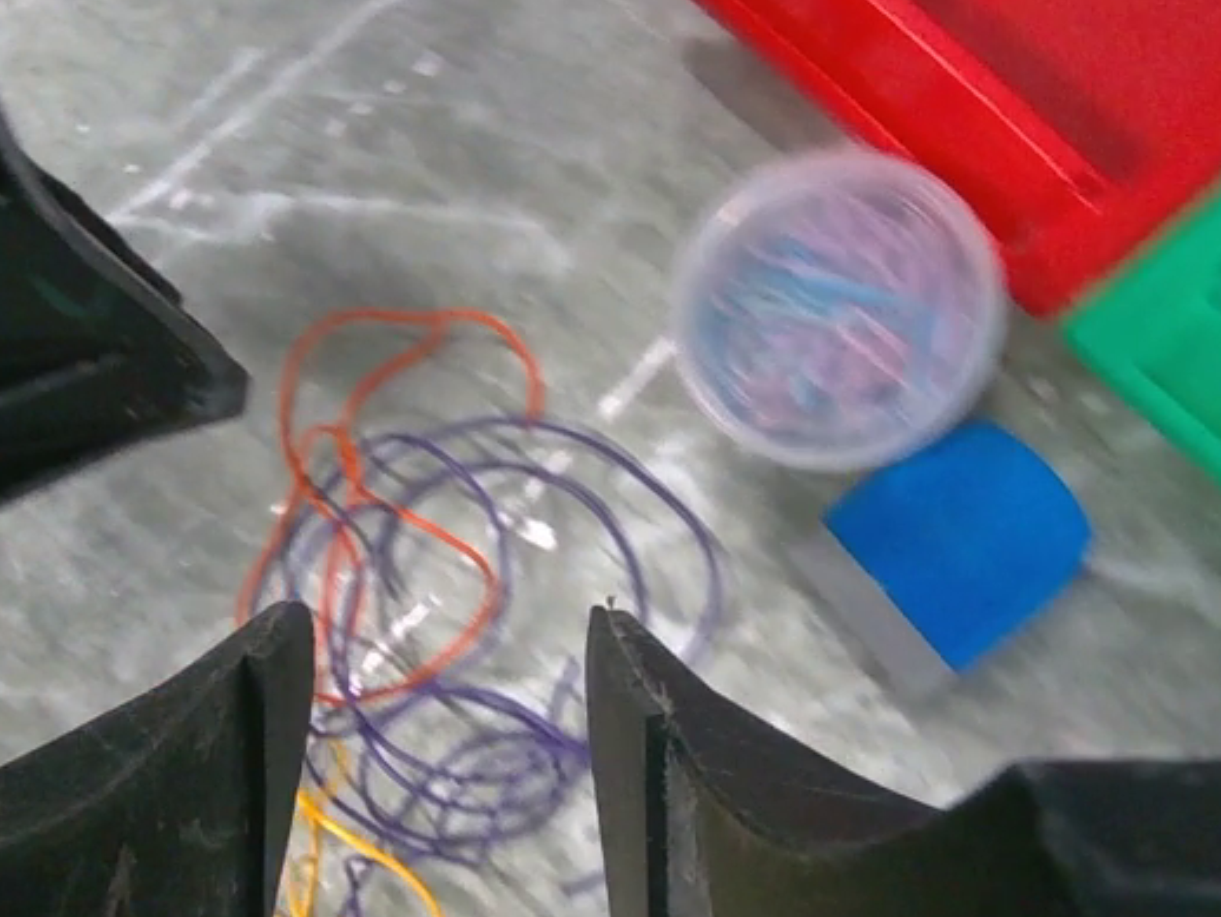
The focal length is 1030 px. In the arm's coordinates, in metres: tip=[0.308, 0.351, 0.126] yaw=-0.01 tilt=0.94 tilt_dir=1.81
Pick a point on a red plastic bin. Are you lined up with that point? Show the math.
Red plastic bin: at (1076, 69)
Spot straight below the gripper: (612, 584)
Error right in the picture ≈ 0.105 m
Error up in the picture ≈ 0.115 m
Picture right, in the arm's axes = (cos(yaw), sin(yaw)) = (cos(-0.01), sin(-0.01)) = (1.000, -0.010)
Picture up, in the arm's axes = (-sin(yaw), cos(yaw)) = (0.010, 1.000)
Move = error right · picture right + error up · picture up = 0.105 · (1.000, -0.010) + 0.115 · (0.010, 1.000) = (0.106, 0.114) m
New position = tip + move = (0.308, 0.351) + (0.106, 0.114) = (0.414, 0.465) m
Distance to move = √(0.106² + 0.114²) = 0.156 m
Lined up (within 0.02 m)? 0.156 ≥ 0.02, so no
